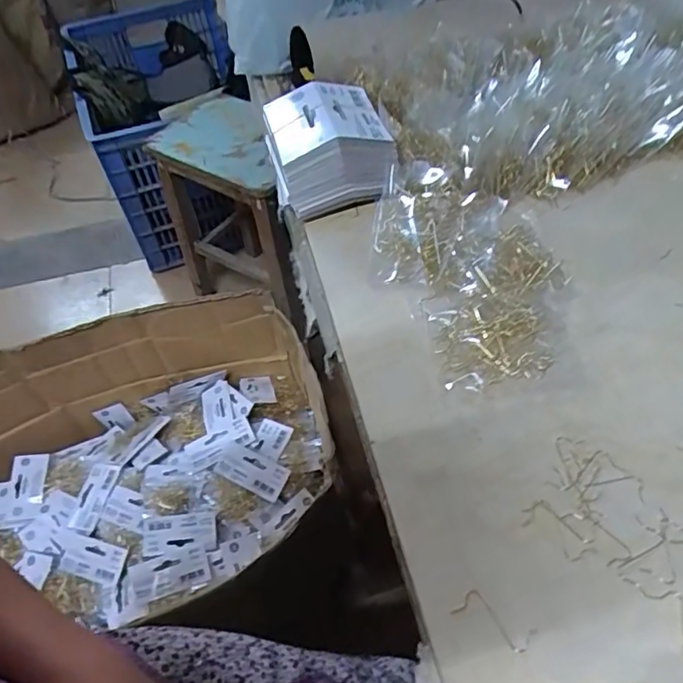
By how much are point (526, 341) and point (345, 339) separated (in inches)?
5.00

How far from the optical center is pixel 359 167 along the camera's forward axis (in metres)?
0.462

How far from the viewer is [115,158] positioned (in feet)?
4.262

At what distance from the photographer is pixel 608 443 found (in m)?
0.337

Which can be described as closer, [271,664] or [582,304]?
[582,304]

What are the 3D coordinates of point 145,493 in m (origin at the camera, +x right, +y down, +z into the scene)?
(-0.287, 0.222, 0.807)

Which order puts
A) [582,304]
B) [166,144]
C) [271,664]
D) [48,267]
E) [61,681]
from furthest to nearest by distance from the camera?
[48,267], [166,144], [271,664], [582,304], [61,681]

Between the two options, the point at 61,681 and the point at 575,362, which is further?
the point at 575,362

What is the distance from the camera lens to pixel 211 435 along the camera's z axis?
0.838m

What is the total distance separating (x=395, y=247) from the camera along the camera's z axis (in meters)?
0.445

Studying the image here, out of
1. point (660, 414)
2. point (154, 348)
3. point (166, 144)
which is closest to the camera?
point (660, 414)

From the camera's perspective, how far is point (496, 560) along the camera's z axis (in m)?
0.297

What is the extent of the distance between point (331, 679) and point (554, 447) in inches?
11.29

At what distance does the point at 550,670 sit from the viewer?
26.4cm

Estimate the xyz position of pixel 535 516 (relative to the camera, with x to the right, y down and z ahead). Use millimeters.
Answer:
(109, 99, 310)

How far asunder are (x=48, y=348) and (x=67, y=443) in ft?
0.688

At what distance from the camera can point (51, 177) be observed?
6.419 feet

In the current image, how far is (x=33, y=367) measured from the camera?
2.676 ft

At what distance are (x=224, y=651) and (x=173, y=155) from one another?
1.002 meters

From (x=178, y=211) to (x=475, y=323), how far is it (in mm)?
1147

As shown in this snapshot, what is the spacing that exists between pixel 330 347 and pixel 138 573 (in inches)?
20.21

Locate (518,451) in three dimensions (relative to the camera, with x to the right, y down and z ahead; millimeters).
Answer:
(108, 68, 338)

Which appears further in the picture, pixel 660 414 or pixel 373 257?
pixel 373 257
